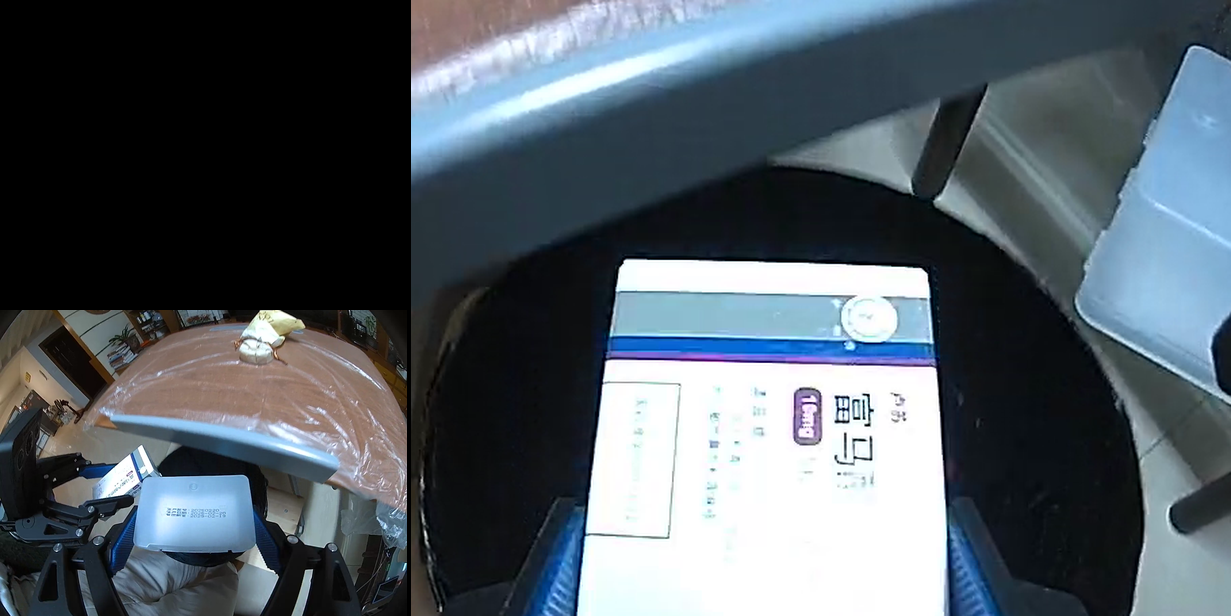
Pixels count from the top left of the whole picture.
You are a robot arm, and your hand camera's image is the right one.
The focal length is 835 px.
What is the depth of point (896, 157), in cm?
112.7
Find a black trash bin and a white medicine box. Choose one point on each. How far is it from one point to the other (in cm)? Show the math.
Black trash bin: at (1039, 418), depth ≈ 26.1 cm
White medicine box: at (768, 567), depth ≈ 10.1 cm
Difference across the image ≈ 9.1 cm
Depth difference = 26.1 - 10.1 = 16.0 cm
Total distance = sqrt(difference across the image^2 + depth difference^2) = sqrt(9.1^2 + 16.0^2) = 18.4 cm
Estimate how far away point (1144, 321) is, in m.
0.111
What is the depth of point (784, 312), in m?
0.119
